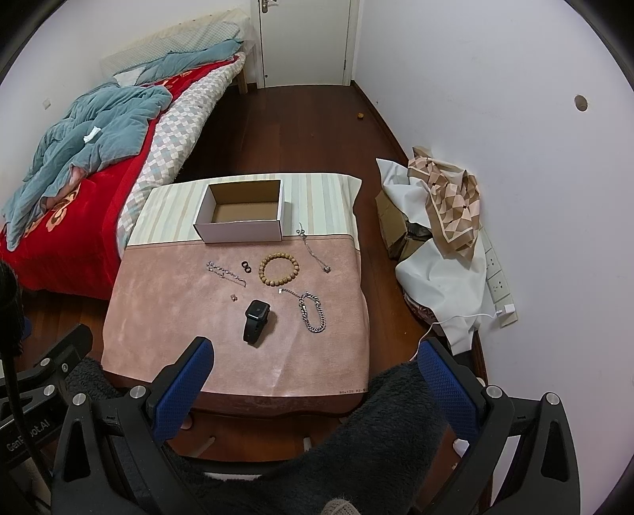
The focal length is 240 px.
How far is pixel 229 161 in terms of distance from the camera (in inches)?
51.46

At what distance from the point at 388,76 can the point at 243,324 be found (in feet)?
5.60

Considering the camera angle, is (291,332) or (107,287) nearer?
(291,332)

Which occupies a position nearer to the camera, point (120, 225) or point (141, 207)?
point (120, 225)

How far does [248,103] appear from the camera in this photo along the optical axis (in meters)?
1.73

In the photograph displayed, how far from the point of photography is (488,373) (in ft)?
2.27

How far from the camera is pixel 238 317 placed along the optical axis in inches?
17.03

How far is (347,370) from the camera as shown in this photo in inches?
15.56

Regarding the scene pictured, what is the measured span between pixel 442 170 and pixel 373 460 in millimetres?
1012

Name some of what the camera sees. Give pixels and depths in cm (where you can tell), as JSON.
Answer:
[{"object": "thin beaded chain", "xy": [225, 273]}, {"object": "low table", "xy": [166, 317], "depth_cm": 42.2}, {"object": "black watch", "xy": [256, 315], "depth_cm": 38.7}, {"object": "silver chain bracelet", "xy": [313, 312]}, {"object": "pendant necklace", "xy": [326, 269]}, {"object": "small earring", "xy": [234, 297], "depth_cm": 44.6}]

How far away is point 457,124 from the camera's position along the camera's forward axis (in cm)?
73.7

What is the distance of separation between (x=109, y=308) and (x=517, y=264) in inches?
44.64

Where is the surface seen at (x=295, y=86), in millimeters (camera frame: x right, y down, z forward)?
(-192, -1813, 1925)

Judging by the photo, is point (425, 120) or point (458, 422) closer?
point (458, 422)

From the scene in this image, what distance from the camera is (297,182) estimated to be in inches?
23.64

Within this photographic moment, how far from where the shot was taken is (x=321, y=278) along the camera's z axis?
476 mm

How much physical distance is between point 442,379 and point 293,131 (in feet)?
5.62

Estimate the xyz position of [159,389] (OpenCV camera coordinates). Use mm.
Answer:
(-54, 42, 64)
